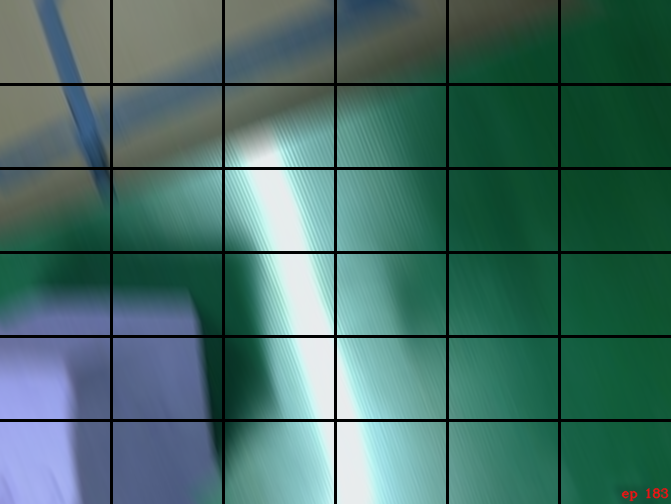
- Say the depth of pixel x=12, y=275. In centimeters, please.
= 23.9
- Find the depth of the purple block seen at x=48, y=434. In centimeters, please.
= 16.9
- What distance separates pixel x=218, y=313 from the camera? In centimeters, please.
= 21.3
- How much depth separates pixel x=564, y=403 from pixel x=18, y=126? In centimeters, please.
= 12.6
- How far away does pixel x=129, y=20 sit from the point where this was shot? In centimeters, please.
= 28.0
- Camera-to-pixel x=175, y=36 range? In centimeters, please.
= 27.5
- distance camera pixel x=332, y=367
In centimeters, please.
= 20.2
